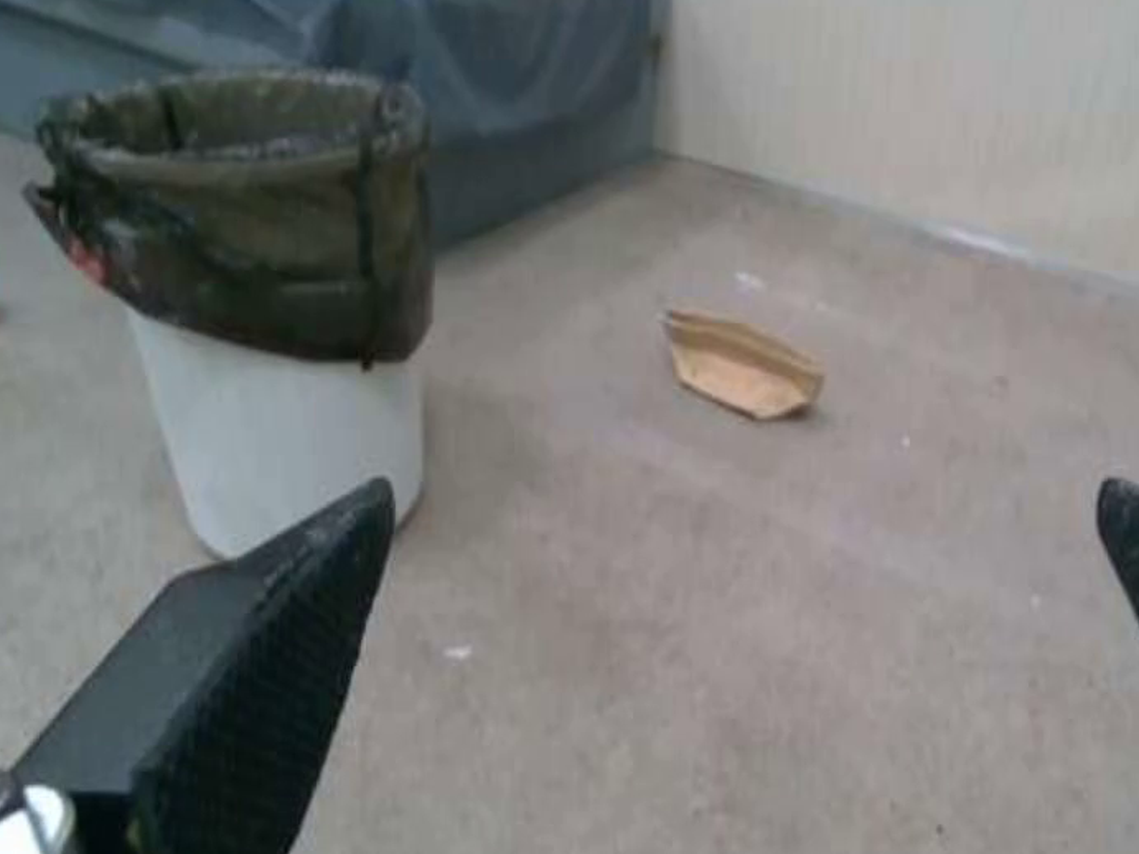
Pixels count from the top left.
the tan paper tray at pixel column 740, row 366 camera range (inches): 36.8
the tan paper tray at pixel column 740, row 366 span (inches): 7.6
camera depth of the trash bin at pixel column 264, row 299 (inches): 21.0
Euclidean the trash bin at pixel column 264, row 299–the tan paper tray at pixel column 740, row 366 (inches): 21.0
